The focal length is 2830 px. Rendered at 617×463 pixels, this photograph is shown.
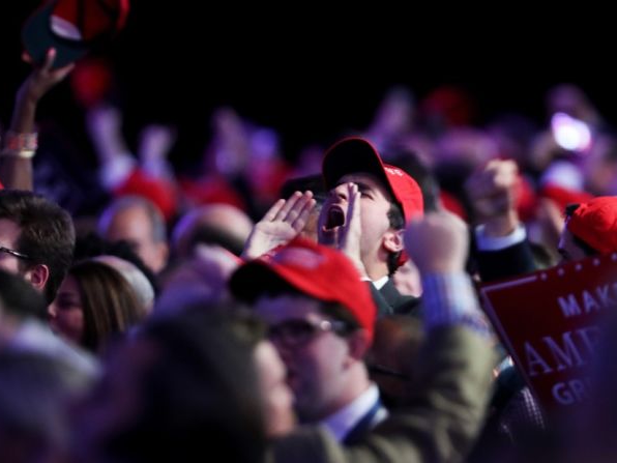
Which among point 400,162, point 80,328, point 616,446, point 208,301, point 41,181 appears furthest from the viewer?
point 41,181

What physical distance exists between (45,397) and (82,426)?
222mm

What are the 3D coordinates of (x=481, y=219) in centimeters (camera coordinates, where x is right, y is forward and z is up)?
(81, 1322, 6)

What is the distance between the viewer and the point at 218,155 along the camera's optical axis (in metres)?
28.2

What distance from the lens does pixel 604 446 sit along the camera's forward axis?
5.48m

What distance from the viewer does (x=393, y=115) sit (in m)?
27.8

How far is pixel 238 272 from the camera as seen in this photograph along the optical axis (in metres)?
7.73

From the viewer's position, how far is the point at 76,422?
5742 millimetres

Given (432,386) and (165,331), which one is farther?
(432,386)

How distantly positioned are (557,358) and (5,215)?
3.25 m

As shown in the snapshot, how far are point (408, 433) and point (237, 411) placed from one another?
4.32 ft

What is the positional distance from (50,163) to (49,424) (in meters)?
12.4

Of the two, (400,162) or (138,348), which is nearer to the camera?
(138,348)

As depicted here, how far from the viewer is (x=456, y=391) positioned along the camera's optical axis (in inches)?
277

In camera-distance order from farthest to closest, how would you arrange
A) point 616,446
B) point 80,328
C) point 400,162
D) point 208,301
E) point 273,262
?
1. point 400,162
2. point 80,328
3. point 273,262
4. point 208,301
5. point 616,446

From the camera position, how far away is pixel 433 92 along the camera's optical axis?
33145mm

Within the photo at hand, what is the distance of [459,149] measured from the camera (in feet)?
79.6

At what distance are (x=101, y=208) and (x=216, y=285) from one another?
37.4 feet

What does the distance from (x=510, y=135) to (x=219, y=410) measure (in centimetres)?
2422

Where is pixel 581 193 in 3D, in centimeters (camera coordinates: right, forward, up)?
(167, 1733, 23)

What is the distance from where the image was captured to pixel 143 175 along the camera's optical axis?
22.9 m

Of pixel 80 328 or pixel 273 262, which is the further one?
pixel 80 328

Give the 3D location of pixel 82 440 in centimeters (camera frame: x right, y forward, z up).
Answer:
(-46, 570, -42)
